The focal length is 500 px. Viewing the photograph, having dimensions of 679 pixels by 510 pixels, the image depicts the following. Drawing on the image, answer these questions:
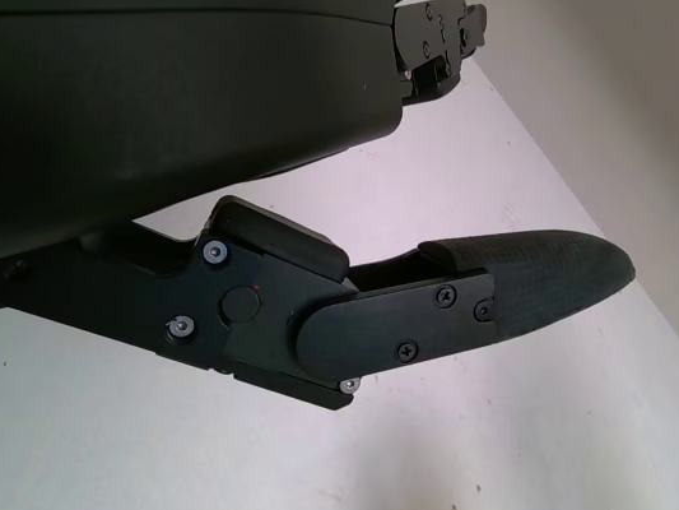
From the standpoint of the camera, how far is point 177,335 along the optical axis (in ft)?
0.24

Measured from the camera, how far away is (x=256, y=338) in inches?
3.05

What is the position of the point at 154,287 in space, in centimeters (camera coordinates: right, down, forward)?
(-2.6, 0.5, 7.1)

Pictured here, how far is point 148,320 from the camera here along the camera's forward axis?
73mm

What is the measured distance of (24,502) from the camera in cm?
15.3

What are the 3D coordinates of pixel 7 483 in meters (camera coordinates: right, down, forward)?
(-0.098, 0.067, 0.152)

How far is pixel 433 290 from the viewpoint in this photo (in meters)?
0.08

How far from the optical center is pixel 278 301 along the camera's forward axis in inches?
3.03

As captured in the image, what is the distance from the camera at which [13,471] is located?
0.503ft

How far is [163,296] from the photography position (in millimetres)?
72

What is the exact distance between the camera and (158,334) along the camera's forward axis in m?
0.07
